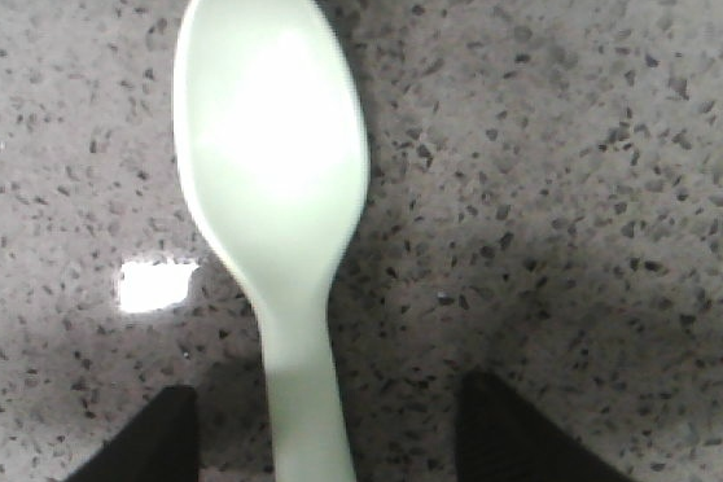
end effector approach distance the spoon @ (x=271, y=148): 0.006 meters
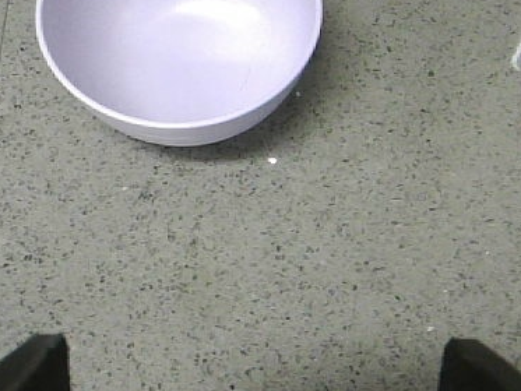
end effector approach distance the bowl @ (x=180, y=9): 0.289 meters
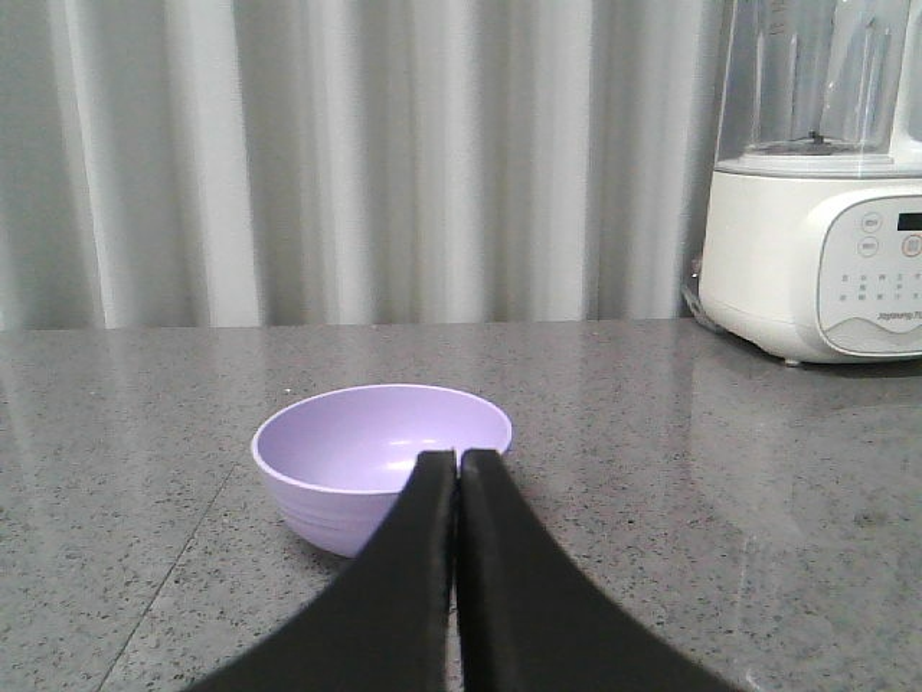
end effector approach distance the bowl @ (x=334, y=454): 0.256 meters
